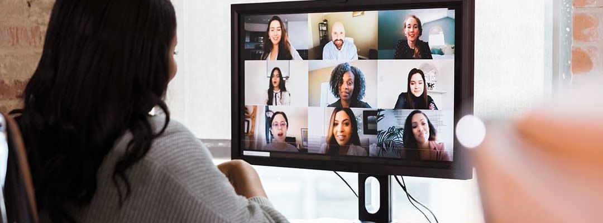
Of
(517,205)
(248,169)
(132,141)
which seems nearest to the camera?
(517,205)

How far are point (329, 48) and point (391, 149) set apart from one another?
28 cm

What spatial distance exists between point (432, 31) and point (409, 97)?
0.51 feet

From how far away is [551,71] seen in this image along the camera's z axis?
176 centimetres

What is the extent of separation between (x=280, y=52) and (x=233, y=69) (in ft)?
0.46

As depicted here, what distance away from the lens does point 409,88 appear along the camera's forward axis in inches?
58.5

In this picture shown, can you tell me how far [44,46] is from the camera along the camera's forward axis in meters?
1.00

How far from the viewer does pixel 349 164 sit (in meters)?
1.57

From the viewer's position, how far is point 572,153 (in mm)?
413

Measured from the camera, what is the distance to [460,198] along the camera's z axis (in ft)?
6.25

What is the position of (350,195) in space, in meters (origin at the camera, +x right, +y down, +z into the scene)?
(0.15, 0.26, 2.04)

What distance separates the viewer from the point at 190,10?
206 centimetres

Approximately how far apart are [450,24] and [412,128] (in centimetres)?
24

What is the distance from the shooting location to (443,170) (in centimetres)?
148

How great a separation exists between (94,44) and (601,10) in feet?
4.01

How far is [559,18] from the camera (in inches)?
68.1

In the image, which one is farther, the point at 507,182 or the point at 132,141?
the point at 132,141

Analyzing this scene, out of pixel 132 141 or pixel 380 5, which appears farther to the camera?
pixel 380 5

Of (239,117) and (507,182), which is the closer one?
(507,182)

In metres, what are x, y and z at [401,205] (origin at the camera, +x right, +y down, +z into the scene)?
(0.30, 0.28, 1.98)

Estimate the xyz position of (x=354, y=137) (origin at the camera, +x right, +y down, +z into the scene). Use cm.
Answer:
(12, 6, 156)

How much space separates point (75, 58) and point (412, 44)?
78 cm

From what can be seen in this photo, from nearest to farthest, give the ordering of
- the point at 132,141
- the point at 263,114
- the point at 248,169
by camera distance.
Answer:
1. the point at 132,141
2. the point at 248,169
3. the point at 263,114
